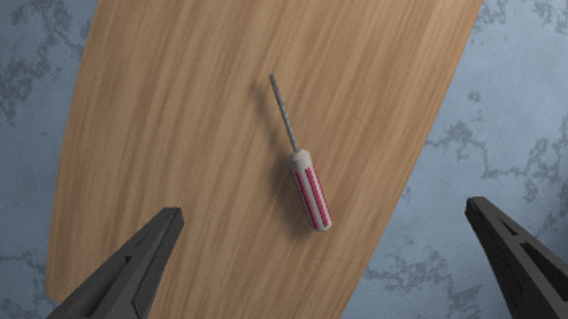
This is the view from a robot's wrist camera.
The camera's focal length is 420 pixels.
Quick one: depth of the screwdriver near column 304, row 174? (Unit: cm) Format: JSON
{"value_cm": 24.4}
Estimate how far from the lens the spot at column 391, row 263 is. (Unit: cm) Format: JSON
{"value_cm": 28.7}
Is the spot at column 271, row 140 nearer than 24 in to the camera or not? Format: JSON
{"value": true}
